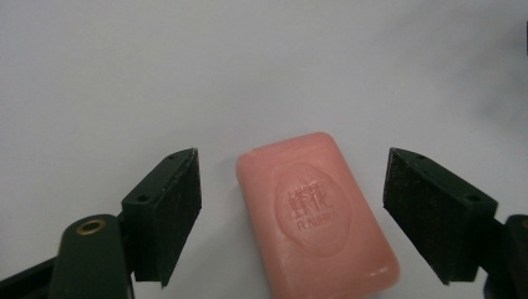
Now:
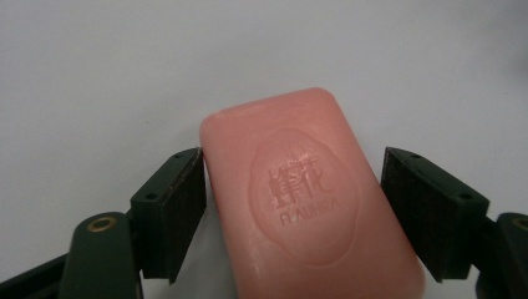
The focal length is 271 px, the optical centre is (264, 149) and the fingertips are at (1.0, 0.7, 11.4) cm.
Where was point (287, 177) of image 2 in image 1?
[301, 197]
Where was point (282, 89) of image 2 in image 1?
[294, 130]
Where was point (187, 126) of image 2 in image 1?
[224, 159]
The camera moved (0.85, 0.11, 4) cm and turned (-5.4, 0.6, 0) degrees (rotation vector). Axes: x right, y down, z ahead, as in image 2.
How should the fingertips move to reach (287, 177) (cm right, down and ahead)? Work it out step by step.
Same point in image 1: (301, 197)
Lens distortion: small
Without the rotation = (301, 197) rotated by (5.4, -0.6, 0) degrees = (298, 171)
Shift in x = 298 − 287 = 11 px
Pixels from centre = 298 − 264 = 34 px
Depth = (focal length × move right − pixels from centre × move ahead) / shift = (271 × 0.85 − 34 × 4) / 11 = (230.35 − 136) / 11 = 94.35 / 11 = 8.6 cm
Right of the camera = (x − centre x) × depth / focal length = (287 − 264) × 8.6 / 271 = 0.7 cm
Down from the camera = (y − centre y) × depth / focal length = (177 − 149) × 8.6 / 271 = 0.9 cm
From the fingertips = (right, down, depth) − fingertips = (0.7, 0.9, 8.6) − (1.0, 0.7, 11.4) = (-0.3, 0.2, -2.8) cm
Between the fingers? maybe
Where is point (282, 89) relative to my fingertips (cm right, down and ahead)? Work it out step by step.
Same point in image 1: (294, 130)
Lens distortion: small
Without the rotation = (294, 130) rotated by (5.4, -0.6, 0) degrees = (291, 104)
Shift in y = 104 − 89 = 15 px
Pixels from centre = 104 − 149 = -45 px
Depth = (focal length × move down − pixels from centre × move ahead) / shift = (271 × 0.11 − (-45) × 4) / 15 = (29.81 − (-180)) / 15 = 209.81 / 15 = 14.0 cm
Right of the camera = (x − centre x) × depth / focal length = (282 − 264) × 14.0 / 271 = 0.9 cm
Down from the camera = (y − centre y) × depth / focal length = (89 − 149) × 14.0 / 271 = -3.1 cm
From the fingertips = (right, down, depth) − fingertips = (0.9, -3.1, 14.0) − (1.0, 0.7, 11.4) = (-0.1, -3.8, 2.6) cm
Between the fingers? no
